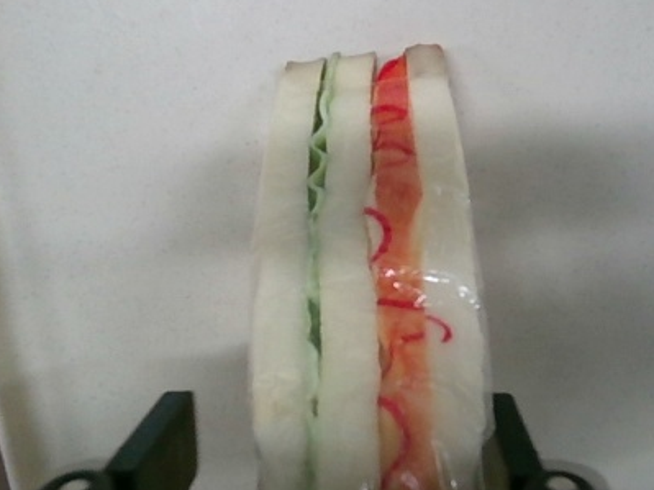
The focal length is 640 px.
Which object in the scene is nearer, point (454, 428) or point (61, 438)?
point (454, 428)

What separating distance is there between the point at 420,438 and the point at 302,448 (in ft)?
0.073

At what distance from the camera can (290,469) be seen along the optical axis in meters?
0.122

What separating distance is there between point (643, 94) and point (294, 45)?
105 mm

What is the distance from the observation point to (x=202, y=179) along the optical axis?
197mm

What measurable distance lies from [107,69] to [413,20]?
3.58 inches

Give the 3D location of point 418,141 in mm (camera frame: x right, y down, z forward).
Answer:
(22, -24, 148)

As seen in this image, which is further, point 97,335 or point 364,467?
point 97,335

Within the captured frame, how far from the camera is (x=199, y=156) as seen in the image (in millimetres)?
195

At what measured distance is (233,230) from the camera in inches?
7.89

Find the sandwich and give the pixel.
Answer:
[371, 333]

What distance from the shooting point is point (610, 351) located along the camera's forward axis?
20.2 cm

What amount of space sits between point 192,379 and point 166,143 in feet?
0.252

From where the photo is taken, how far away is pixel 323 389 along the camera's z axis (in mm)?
124

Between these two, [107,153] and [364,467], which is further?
[107,153]

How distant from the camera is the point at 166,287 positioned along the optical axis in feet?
0.679

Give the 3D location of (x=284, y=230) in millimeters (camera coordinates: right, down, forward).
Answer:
(-9, -3, 142)

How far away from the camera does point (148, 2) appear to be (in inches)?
7.27
